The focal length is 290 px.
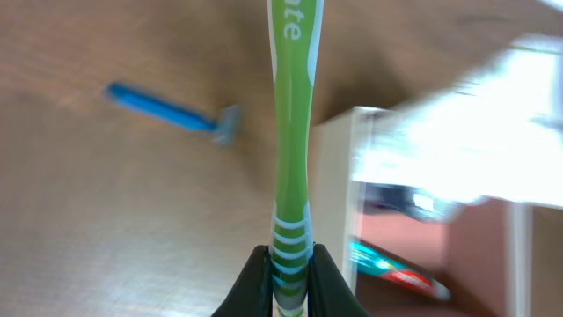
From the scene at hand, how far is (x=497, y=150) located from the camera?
0.152 meters

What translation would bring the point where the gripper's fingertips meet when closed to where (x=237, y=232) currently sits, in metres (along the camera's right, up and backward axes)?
(-0.045, -0.040, -0.190)

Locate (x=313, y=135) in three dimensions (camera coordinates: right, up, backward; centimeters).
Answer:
(3.4, 2.7, -31.9)

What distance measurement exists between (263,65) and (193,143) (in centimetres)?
11.3

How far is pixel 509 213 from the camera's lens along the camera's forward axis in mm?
281

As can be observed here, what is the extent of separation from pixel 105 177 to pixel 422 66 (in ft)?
1.295

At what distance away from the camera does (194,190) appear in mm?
277

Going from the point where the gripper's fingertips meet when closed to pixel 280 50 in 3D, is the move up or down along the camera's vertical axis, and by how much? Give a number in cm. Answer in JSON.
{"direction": "up", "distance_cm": 6.1}

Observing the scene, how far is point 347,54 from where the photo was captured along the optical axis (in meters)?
0.346

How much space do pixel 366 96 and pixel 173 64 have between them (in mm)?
221

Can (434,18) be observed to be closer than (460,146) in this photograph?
No

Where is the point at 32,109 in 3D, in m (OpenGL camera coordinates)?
(-0.216, 0.043, -0.243)

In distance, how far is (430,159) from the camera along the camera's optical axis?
18.3 cm

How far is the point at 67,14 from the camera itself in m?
0.258

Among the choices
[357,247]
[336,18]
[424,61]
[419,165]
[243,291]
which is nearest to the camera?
[243,291]

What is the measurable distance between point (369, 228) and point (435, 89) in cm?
21.1

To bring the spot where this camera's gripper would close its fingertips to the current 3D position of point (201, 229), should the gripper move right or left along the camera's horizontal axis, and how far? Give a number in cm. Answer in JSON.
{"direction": "left", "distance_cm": 7.8}

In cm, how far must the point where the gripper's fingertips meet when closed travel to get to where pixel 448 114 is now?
13.4

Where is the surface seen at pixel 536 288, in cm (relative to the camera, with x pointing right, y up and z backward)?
(36.3, -18.5, -40.6)

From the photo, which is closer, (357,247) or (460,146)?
(460,146)

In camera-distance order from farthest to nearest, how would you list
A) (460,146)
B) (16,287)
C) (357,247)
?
(357,247)
(16,287)
(460,146)

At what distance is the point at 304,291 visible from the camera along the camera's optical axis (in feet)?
0.263

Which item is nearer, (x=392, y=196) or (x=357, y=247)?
(x=392, y=196)

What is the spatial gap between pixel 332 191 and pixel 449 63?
28.8cm

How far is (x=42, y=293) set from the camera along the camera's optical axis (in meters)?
0.232

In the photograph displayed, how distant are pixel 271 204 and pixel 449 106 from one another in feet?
0.622

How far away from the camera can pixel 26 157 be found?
9.38 inches
